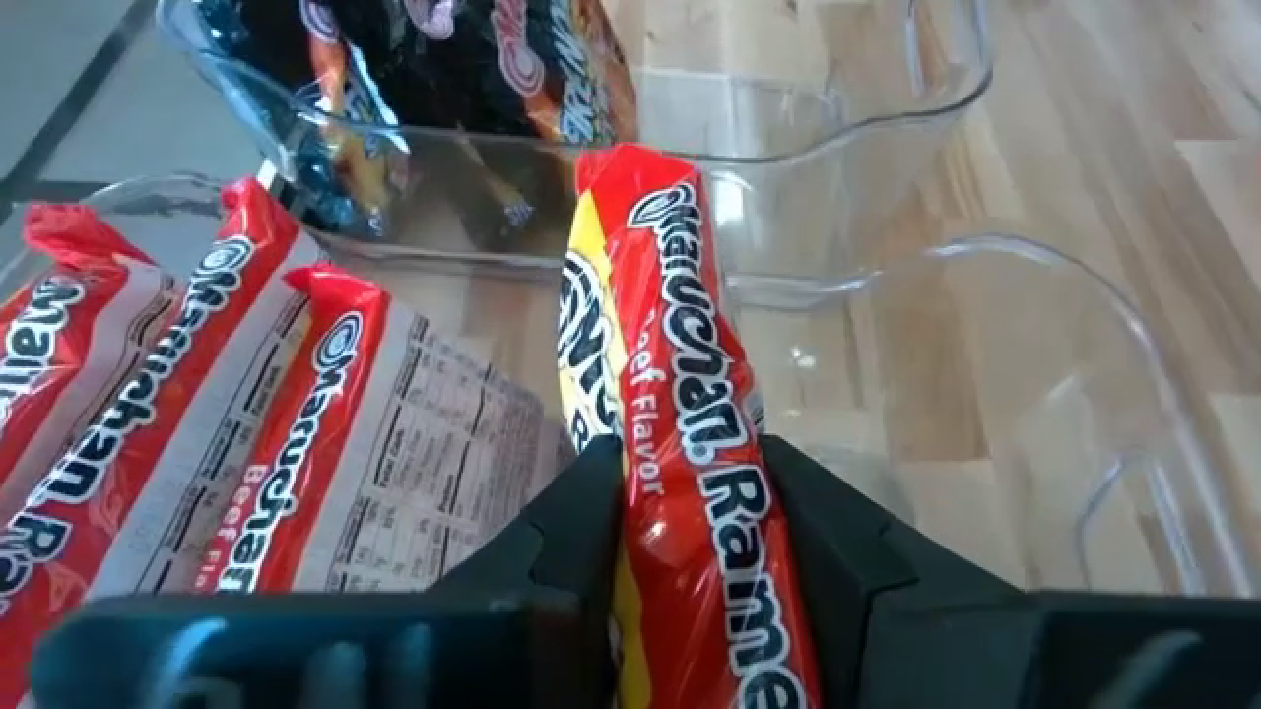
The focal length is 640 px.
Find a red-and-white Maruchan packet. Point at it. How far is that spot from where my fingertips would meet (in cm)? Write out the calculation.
Where the fingertips would meet: pixel (694, 471), depth ≈ 11.0 cm
Red-and-white Maruchan packet: pixel (107, 534), depth ≈ 11.8 cm
Ahead = object depth - fingertip depth = 11.8 - 11.0 = 0.8 cm
Right of the fingertips ≈ -10.9 cm
Down from the fingertips ≈ 1.4 cm
Total distance = √(ahead² + right² + down²) = √(0.8² + (-10.9)² + 1.4²) = 11.0 cm
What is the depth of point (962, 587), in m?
0.060
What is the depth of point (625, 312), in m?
0.104
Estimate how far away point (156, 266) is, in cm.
15.1
